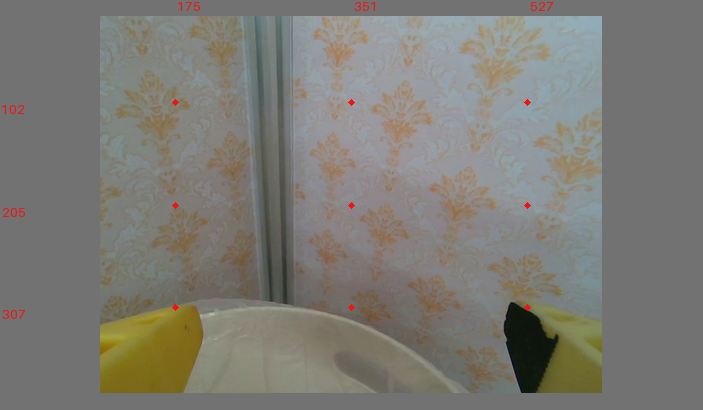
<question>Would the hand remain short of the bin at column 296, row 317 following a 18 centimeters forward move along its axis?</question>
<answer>No.</answer>
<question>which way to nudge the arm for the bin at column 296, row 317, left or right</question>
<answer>Left.</answer>
